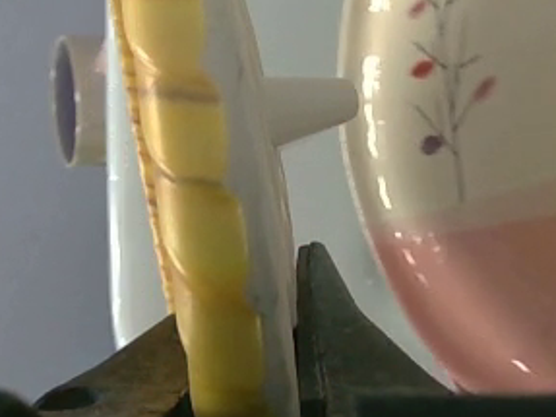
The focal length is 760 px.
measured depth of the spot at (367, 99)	0.30 m
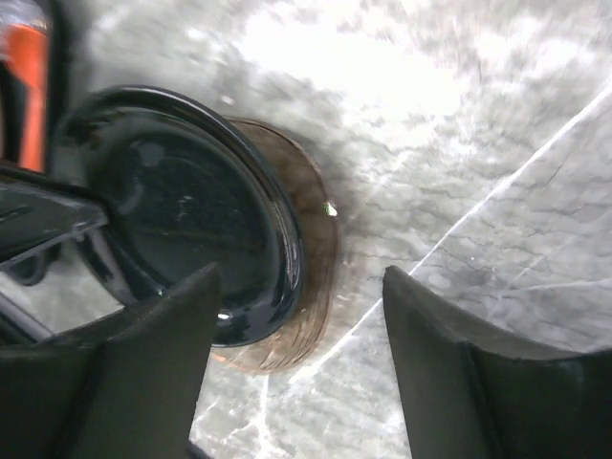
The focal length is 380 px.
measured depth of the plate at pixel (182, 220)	0.21 m
